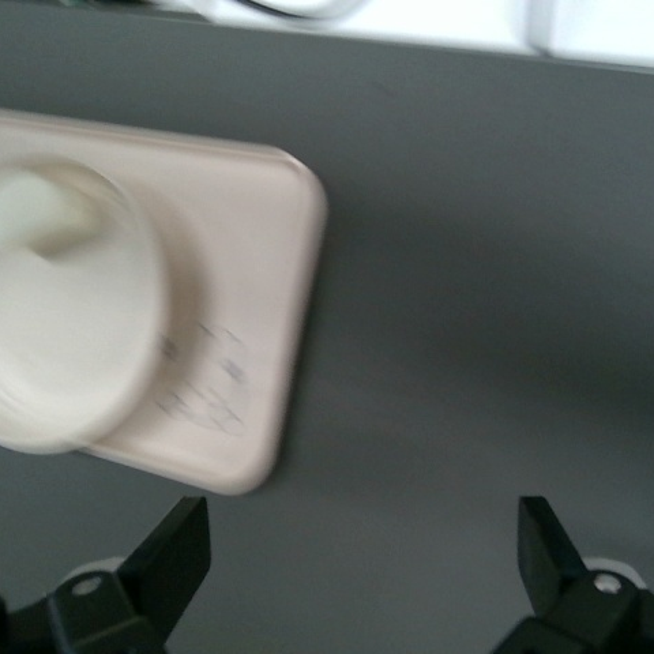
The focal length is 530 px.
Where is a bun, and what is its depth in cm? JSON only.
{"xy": [30, 210], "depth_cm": 33.5}
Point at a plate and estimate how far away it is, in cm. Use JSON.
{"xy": [59, 342], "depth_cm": 36.7}
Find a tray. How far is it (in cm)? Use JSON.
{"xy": [255, 301], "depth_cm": 34.4}
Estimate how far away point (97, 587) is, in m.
0.107
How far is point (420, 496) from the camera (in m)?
0.323
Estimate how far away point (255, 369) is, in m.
0.342
